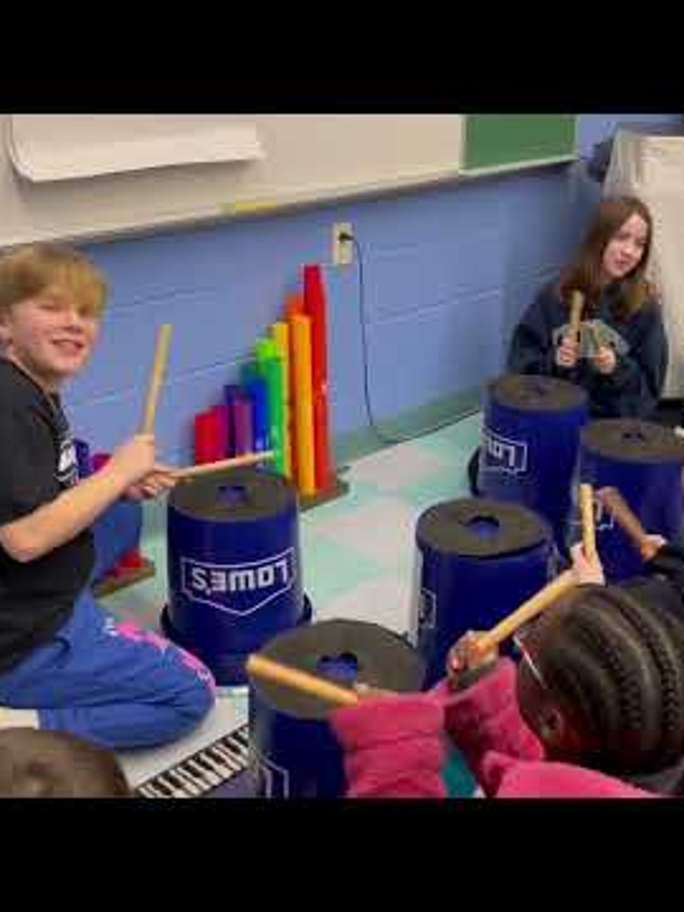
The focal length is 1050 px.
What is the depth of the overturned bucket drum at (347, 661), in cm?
133.8
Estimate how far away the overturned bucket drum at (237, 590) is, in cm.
181.7
